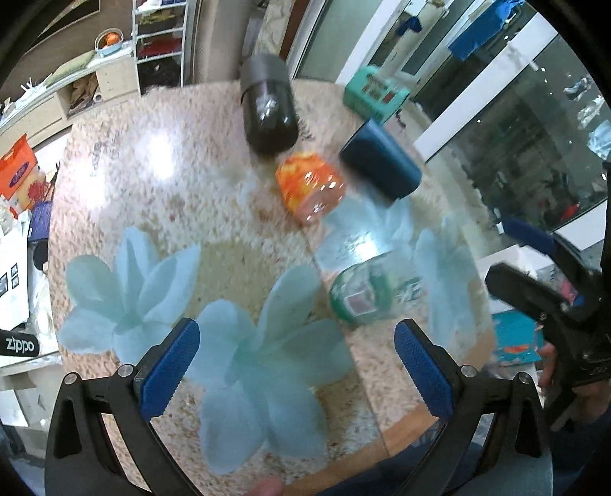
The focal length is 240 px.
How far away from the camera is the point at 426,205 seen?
1.186 feet

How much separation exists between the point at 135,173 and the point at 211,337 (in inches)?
8.55

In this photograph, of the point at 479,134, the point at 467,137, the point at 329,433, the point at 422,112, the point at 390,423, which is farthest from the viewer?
the point at 422,112

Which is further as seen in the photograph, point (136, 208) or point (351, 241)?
point (351, 241)

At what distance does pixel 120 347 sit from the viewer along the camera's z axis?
16.7cm

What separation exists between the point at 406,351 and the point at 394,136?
441 millimetres

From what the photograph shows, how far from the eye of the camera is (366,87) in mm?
319

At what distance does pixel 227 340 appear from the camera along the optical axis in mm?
206

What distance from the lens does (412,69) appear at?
160.3 centimetres

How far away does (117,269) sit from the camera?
0.621 ft

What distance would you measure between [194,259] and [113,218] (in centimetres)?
11.6

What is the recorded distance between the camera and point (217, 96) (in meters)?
0.302

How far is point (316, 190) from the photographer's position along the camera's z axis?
0.219 m

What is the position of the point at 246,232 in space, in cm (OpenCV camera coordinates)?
(-5.8, -2.3, 24.7)

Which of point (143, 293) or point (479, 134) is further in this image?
point (479, 134)

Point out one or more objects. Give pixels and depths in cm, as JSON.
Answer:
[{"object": "table", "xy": [152, 198], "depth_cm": 22.4}]

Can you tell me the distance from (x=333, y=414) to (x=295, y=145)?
34.6 cm

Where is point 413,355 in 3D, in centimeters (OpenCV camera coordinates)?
(5.0, 4.5, 8.7)
